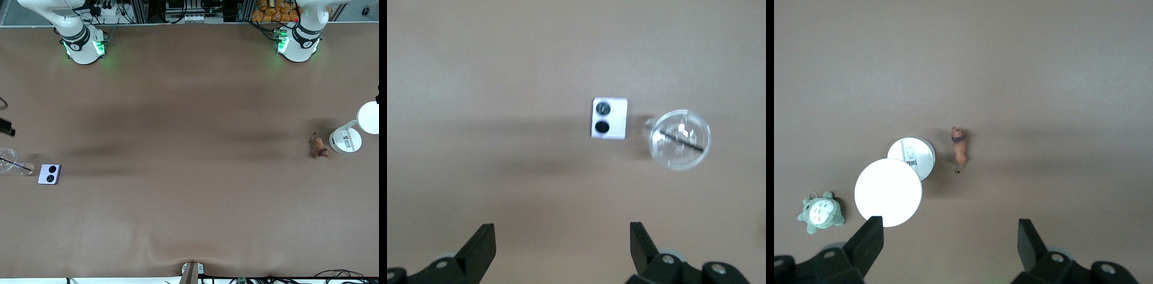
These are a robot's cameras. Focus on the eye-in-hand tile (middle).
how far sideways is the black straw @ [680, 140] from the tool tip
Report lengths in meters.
0.179 meters right
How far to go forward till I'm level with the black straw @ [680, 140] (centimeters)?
21.0 centimeters
